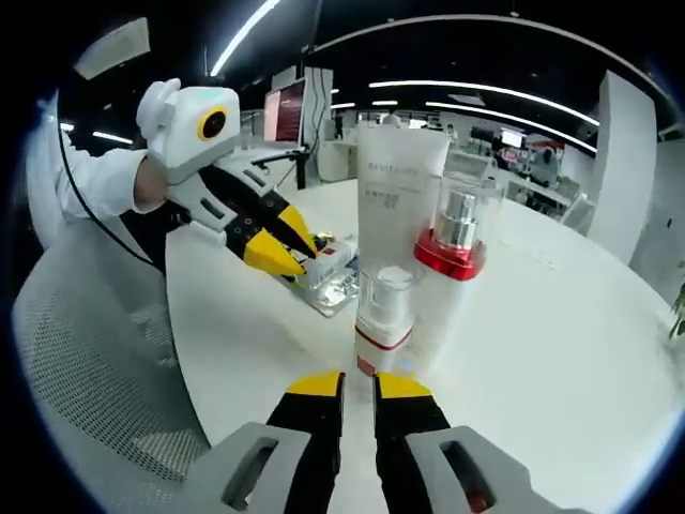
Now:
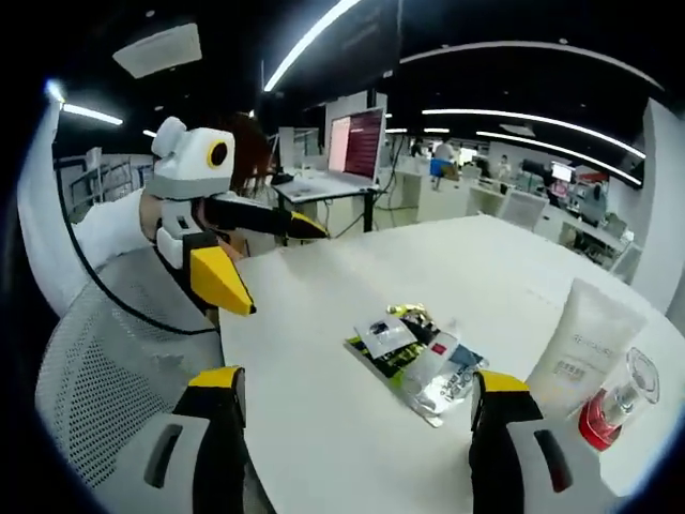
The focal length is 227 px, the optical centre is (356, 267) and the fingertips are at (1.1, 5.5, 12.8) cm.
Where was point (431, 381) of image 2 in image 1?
[326, 282]
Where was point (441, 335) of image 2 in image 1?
[335, 244]
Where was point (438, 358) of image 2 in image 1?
[327, 257]
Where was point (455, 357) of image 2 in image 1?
[351, 264]
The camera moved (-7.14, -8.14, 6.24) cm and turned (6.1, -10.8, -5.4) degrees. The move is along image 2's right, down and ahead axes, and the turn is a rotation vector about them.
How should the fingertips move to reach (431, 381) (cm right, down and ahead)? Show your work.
Same point in image 1: (326, 282)
Lens distortion: too large to triangulate
Depth by eye: about 22.4 cm
Right of the camera: about 8.6 cm
Down from the camera: about 13.0 cm
From the fingertips = (right, down, depth) - fingertips = (8.6, 13.0, 22.4) - (1.1, 5.5, 12.8) = (7.5, 7.5, 9.6) cm
Between the fingers? no
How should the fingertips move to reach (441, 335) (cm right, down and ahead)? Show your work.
Same point in image 1: (335, 244)
Lens distortion: too large to triangulate
Depth by eye: about 25.1 cm
Right of the camera: about 10.3 cm
Down from the camera: about 8.3 cm
From the fingertips = (right, down, depth) - fingertips = (10.3, 8.3, 25.1) - (1.1, 5.5, 12.8) = (9.2, 2.8, 12.3) cm
Between the fingers? no
